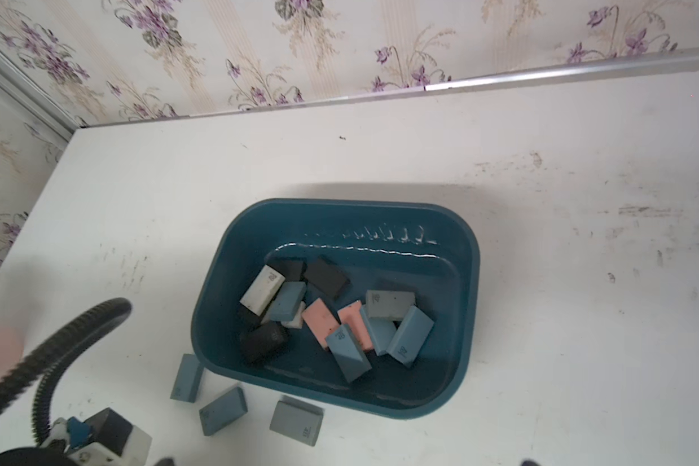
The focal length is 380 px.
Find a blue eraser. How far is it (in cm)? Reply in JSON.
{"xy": [416, 326], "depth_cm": 33.0}
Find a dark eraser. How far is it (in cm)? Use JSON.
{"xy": [325, 276], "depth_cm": 38.7}
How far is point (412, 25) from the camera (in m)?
0.442
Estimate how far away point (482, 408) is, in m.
0.306
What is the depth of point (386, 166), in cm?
43.9
